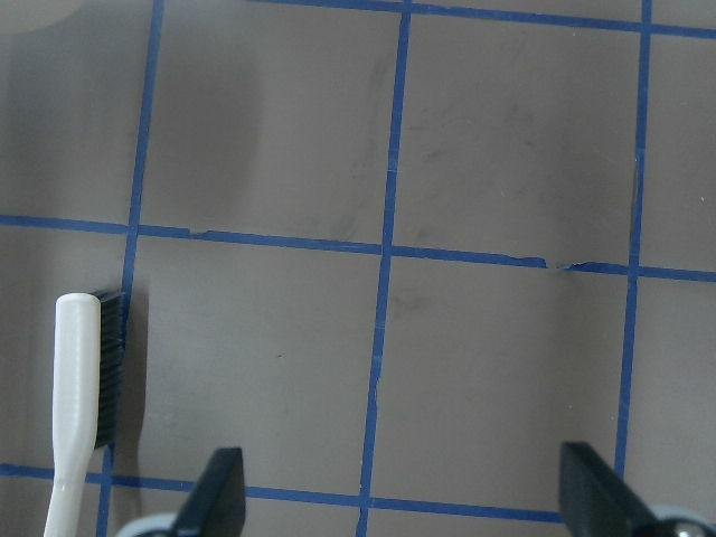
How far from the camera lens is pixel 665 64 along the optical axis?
1.659ft

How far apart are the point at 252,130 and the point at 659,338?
441mm

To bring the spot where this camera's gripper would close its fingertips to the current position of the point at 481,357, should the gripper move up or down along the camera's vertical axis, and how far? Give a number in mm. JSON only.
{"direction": "down", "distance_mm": 28}

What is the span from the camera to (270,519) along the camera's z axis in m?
0.488

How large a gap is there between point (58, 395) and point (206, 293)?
5.86 inches

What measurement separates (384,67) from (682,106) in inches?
11.62

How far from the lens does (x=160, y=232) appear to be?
49.9 centimetres

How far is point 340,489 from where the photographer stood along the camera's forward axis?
0.489 metres

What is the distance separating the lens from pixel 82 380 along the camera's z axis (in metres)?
0.439

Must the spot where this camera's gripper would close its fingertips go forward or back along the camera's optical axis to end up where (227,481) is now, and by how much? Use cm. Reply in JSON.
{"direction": "back", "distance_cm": 3.2}

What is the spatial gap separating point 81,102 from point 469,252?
0.404 meters

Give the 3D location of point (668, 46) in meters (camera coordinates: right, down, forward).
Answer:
(0.299, -0.216, 0.506)

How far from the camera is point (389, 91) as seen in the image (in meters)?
0.504

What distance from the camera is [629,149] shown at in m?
0.502

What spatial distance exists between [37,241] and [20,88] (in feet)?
0.493

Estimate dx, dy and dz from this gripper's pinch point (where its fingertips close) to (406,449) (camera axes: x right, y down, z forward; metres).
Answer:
(0.029, 0.115, 0.331)

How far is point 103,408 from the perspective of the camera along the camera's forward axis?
1.566ft

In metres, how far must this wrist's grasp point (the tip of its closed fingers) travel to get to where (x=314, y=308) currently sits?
0.342

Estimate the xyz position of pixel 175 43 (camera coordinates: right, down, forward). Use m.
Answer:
(-0.186, -0.217, 0.505)

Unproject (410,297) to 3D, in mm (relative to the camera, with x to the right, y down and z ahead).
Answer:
(43, 31, 496)

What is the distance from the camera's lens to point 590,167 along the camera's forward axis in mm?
501

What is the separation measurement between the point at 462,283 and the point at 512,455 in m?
0.170
